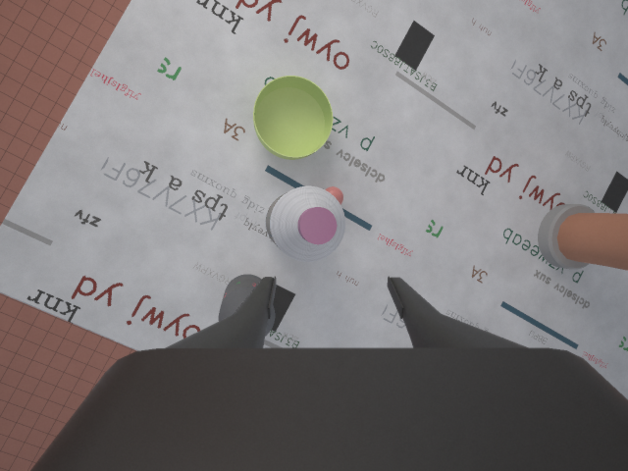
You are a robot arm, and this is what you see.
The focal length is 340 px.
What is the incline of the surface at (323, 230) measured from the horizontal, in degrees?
0°
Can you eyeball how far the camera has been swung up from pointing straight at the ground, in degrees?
12°
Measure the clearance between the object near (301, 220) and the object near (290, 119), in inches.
1.4 inches
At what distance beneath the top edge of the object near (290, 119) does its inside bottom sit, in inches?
1.1 inches
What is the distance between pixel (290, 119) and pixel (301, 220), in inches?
7.0 inches
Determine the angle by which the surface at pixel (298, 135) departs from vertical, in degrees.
90°
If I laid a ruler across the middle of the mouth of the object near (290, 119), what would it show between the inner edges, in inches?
3.3 inches
